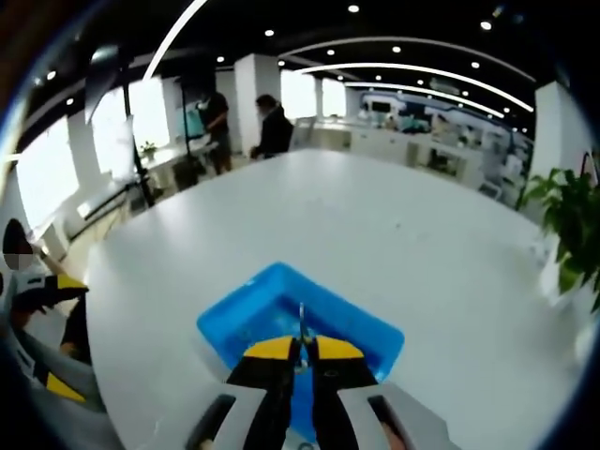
> Report the depth value at the point at (344, 339).
0.202 meters
> Between the point at (417, 356) and the point at (344, 339), what's the distance?
0.094 meters
> Compute the depth of the container located at (253, 324) in camera coordinates.
0.222 meters
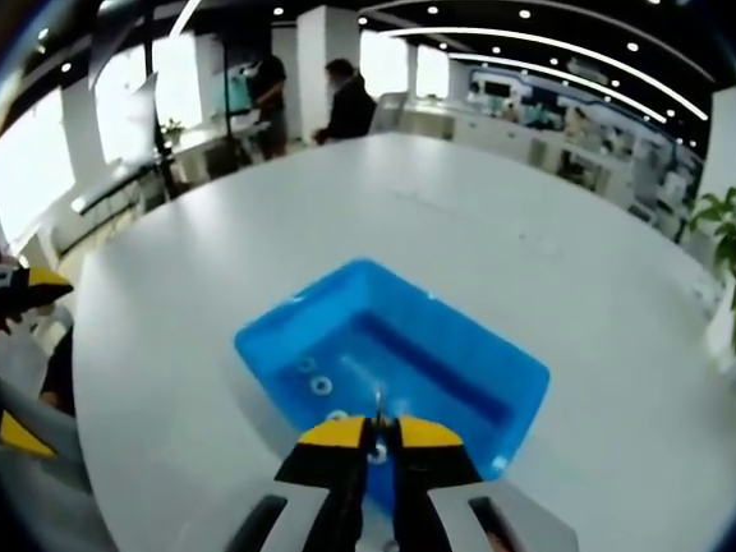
> Report the depth value at the point at (398, 78).
4.178 meters
> Between the point at (534, 455) and the point at (442, 424), what's the distance?
0.077 meters
> Compute the depth of the point at (442, 424) in camera coordinates.
0.162 meters
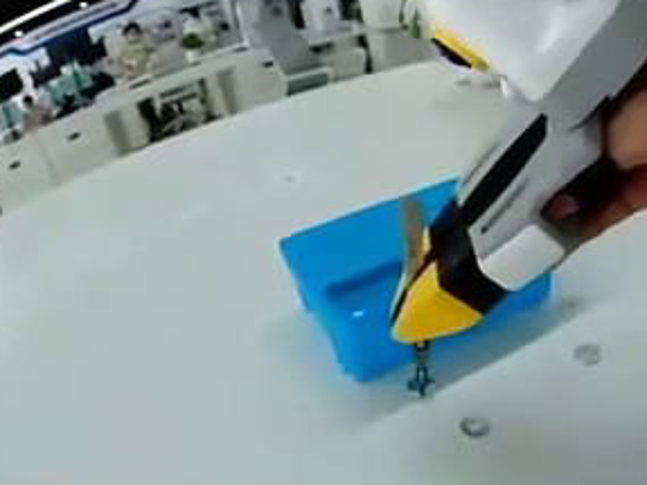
> Report the depth value at the shallow blue rectangular plastic container located at (359, 287).
0.365 meters
> Between the point at (219, 402) and the white tabletop located at (136, 443), what's the distance?
0.064 meters
> Compute the depth of the point at (260, 213) in camera coordinates.
0.550 meters
